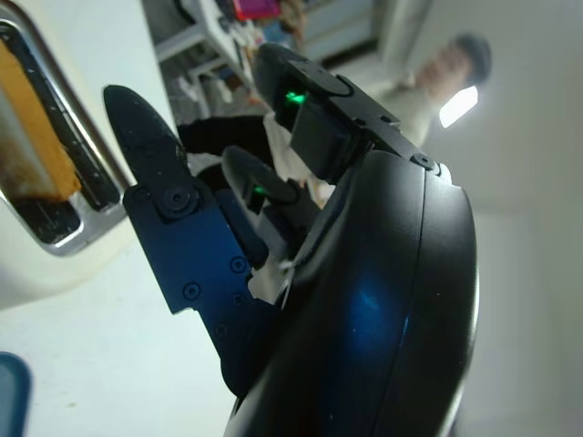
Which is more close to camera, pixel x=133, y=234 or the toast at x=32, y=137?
the toast at x=32, y=137

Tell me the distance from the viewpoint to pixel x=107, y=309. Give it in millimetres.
345 millimetres

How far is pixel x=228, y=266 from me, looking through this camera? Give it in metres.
0.072 metres

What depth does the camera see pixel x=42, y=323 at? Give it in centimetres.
26.9 centimetres

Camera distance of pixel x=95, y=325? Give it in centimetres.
32.5 centimetres

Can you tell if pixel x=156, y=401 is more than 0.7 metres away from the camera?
no

